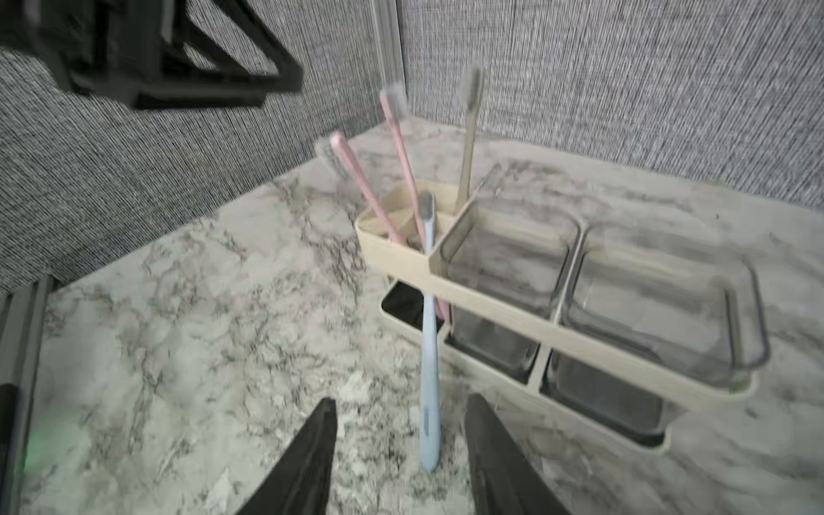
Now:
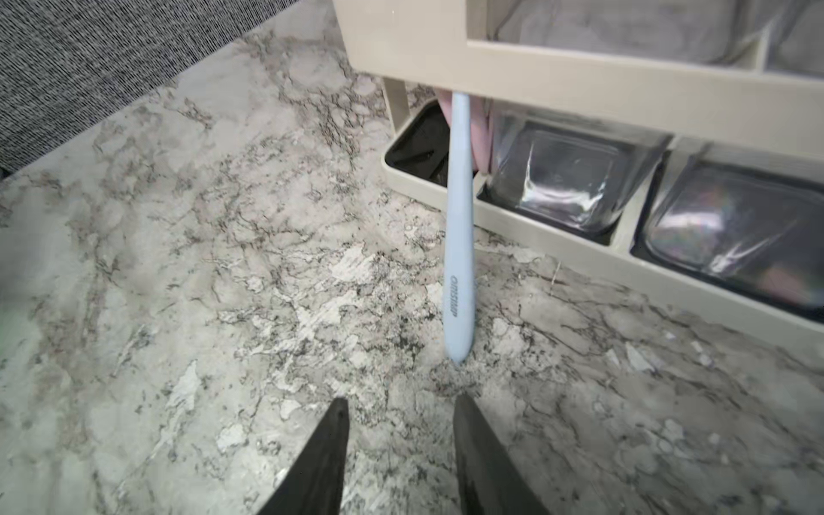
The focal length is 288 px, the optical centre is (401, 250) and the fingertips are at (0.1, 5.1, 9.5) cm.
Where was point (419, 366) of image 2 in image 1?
[402, 474]
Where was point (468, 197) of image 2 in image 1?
[435, 350]
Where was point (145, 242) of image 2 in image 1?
[187, 359]
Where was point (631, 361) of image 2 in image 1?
[544, 471]
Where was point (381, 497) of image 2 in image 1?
out of view
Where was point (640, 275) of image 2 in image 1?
[548, 408]
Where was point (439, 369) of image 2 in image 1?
[416, 477]
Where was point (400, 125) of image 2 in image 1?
[392, 280]
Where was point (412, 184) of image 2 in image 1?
[399, 327]
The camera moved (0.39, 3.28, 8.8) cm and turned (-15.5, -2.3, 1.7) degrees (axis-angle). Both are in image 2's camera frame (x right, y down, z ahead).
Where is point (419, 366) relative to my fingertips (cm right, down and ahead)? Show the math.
Same point in image 1: (402, 474)
Lens distortion: small
With the camera's turn undone = (402, 474) rotated by (15.5, 2.3, -1.7) degrees = (417, 368)
Shift in x = 417 - 419 = -2 px, too small to triangulate
Depth by eye ≈ 14.6 cm
Right of the camera ≈ 0.9 cm
Down from the camera ≈ 5.5 cm
From the fingertips = (right, down, depth) - fingertips = (0.9, 5.5, 14.6) - (0.1, 5.1, 9.5) = (0.8, 0.4, 5.1) cm
Between the fingers? no
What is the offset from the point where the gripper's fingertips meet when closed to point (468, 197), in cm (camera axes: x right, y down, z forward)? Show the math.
Same point in image 1: (435, 350)
Lens distortion: small, but non-square pixels can throw off triangulation
Depth by eye ≈ 12.4 cm
Right of the camera ≈ 2.9 cm
Down from the camera ≈ -2.1 cm
From the fingertips = (right, down, depth) - fingertips = (2.9, -2.1, 12.4) - (0.1, 5.1, 9.5) = (2.8, -7.2, 2.9) cm
Between the fingers? no
